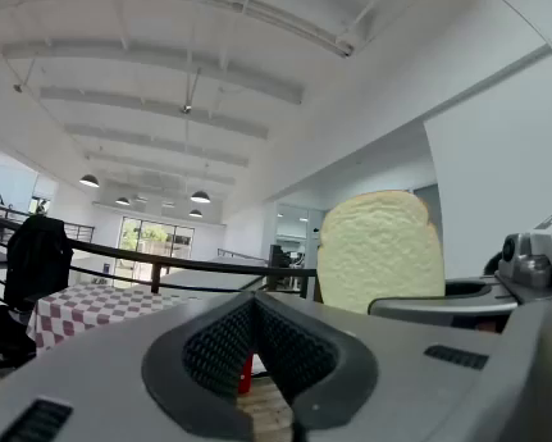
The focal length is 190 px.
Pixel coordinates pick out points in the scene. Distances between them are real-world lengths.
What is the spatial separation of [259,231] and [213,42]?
357.6cm

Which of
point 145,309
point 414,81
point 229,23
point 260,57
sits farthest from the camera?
point 260,57

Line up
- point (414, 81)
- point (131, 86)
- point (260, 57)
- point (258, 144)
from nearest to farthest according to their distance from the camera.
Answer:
point (414, 81), point (260, 57), point (131, 86), point (258, 144)

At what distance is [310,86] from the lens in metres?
2.456

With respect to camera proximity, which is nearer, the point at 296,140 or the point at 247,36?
the point at 247,36

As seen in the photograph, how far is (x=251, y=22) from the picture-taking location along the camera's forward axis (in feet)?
4.844

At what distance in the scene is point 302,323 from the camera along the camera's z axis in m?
0.077

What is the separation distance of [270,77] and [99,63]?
2792 millimetres

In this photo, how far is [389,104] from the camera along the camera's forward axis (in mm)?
1382

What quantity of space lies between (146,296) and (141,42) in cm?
305.0

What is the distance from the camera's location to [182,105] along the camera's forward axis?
304.2 centimetres

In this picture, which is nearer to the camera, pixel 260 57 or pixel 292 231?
pixel 260 57

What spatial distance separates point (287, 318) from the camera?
8.3 centimetres

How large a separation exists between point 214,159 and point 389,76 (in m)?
4.262

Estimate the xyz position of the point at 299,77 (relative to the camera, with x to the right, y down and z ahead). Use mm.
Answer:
(378, -2024, 2319)

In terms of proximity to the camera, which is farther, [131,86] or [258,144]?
[258,144]

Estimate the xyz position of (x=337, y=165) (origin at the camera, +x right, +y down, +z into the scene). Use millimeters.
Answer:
(728, -631, 2170)

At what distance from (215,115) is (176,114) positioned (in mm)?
792

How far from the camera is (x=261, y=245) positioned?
4136mm

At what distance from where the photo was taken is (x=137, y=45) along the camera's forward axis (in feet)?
5.144

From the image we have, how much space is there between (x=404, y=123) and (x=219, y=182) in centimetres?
527.3

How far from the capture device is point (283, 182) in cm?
311.2

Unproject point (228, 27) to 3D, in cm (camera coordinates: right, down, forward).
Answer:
(-46.2, -211.0, 146.2)
